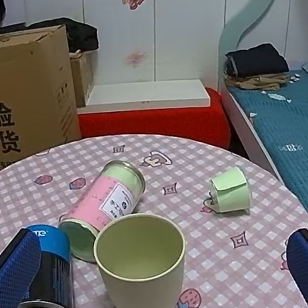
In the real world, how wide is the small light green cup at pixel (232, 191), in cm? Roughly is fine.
About 5cm, judging by the image.
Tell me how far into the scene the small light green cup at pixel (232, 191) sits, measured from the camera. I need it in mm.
I'd estimate 416mm.
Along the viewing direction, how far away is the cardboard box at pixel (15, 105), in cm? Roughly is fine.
112cm, roughly.
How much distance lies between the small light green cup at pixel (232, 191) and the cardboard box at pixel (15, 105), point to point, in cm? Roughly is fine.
About 99cm apart.
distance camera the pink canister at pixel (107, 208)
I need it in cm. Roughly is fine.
Approximately 37cm.
